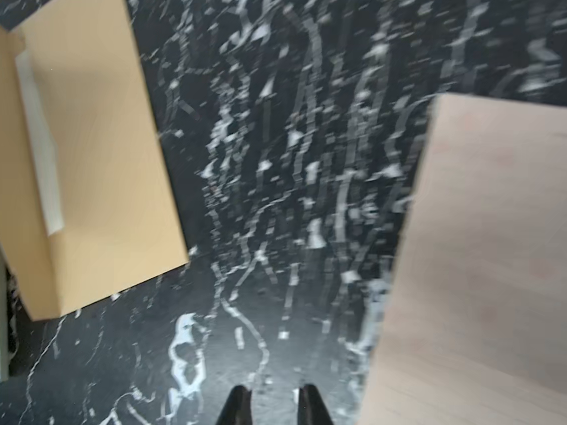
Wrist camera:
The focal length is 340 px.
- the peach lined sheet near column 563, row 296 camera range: 137 mm
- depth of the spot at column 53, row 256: 232 mm
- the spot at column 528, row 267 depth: 142 mm
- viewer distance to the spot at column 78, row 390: 216 mm
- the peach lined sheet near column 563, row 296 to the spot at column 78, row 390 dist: 269 mm
